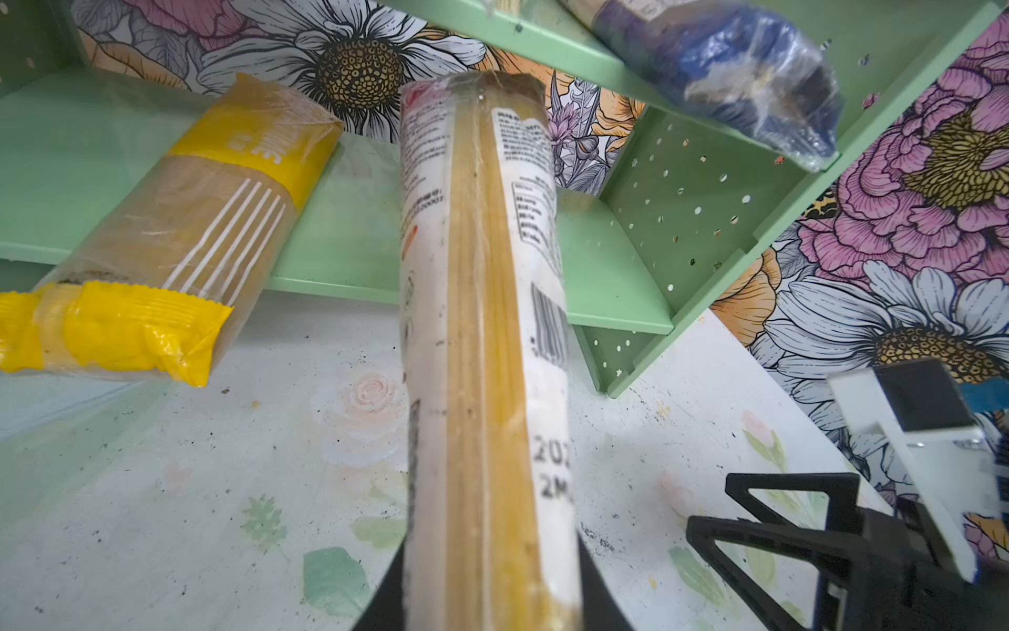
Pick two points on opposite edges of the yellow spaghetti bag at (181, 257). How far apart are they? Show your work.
Real size ≈ 8.4 cm
Endpoints: (126, 197), (242, 324)
Apparent size = sqrt((242 - 126)^2 + (324 - 197)^2) = 172 px
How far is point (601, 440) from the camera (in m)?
0.364
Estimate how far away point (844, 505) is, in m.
0.238
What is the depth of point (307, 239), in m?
0.236
